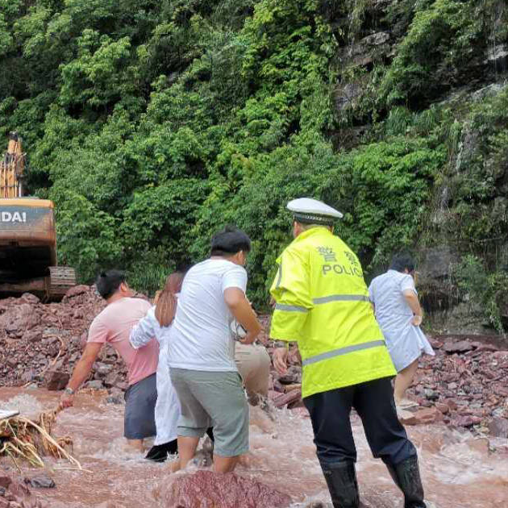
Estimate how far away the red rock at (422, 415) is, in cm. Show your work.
Endpoints: (399, 417), (441, 413)
Physical span ~ 36.7 cm
Span in pixels = sqrt((441 - 399)**2 + (417 - 413)**2) = 42 px
Focal length ~ 710 px
Distance = focal length * physical span / span in pixels = 710 * 36.7 / 42 = 620.4 cm
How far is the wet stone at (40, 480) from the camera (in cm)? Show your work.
Endpoints: (25, 481), (54, 481)
Physical span ~ 17.1 cm
Span in pixels = 54 - 25 = 29 px
Distance = focal length * physical span / span in pixels = 710 * 17.1 / 29 = 418.7 cm
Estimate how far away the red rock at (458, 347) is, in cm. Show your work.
Endpoints: (443, 349), (474, 345)
Physical span ~ 40.5 cm
Span in pixels = sqrt((474 - 443)**2 + (349 - 345)**2) = 31 px
Distance = focal length * physical span / span in pixels = 710 * 40.5 / 31 = 927.6 cm
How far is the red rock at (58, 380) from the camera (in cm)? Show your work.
Endpoints: (44, 378), (69, 378)
Physical span ~ 29.6 cm
Span in pixels = 69 - 44 = 25 px
Distance = focal length * physical span / span in pixels = 710 * 29.6 / 25 = 840.6 cm
